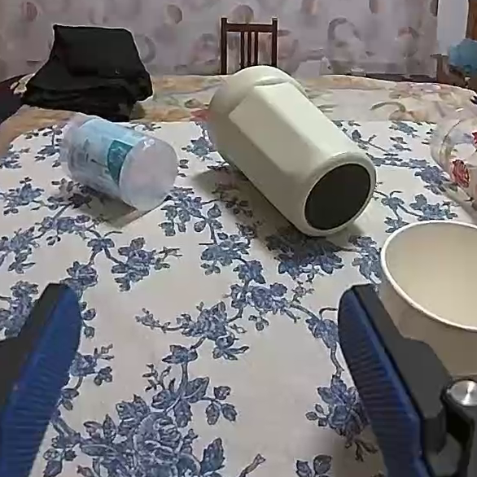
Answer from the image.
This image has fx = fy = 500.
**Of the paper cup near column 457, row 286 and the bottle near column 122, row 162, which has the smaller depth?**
paper cup

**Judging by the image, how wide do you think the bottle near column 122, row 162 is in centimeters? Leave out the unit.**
5.2

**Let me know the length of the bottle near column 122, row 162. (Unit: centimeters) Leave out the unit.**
9.7

